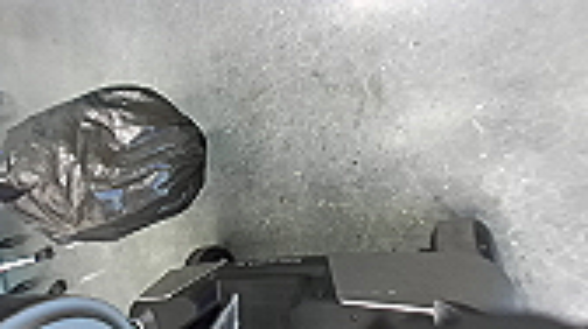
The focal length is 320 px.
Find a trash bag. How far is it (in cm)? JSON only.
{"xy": [113, 166], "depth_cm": 48.8}
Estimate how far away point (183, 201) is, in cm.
55.9
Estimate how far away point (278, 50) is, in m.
0.670
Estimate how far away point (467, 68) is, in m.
0.498
